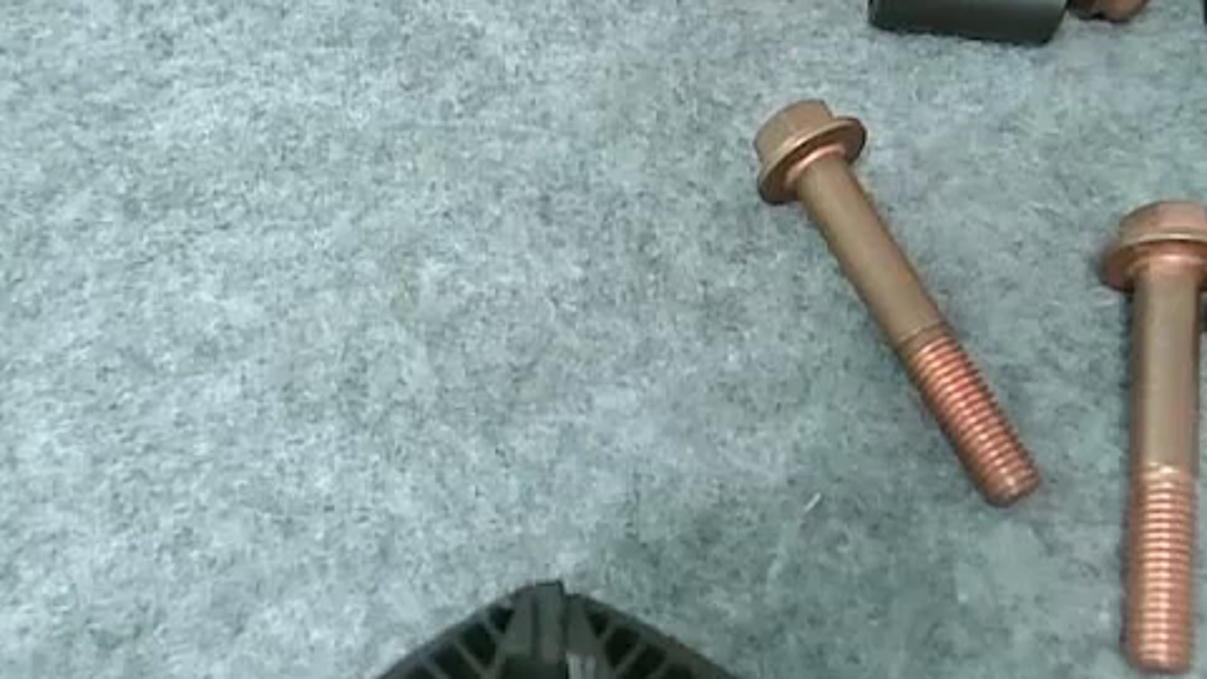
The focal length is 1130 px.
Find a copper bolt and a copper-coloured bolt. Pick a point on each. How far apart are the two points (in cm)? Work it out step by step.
Copper bolt: at (805, 147), depth ≈ 19.2 cm
Copper-coloured bolt: at (1170, 252), depth ≈ 18.2 cm
Gap across the image ≈ 6.0 cm
Depth gap = 19.2 - 18.2 = 1.0 cm
Total distance = √(gap across the image² + depth gap²) = √(6.0² + 1.0²) = 6.1 cm
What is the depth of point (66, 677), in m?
0.171
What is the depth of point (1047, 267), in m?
0.198
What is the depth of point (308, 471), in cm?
18.4
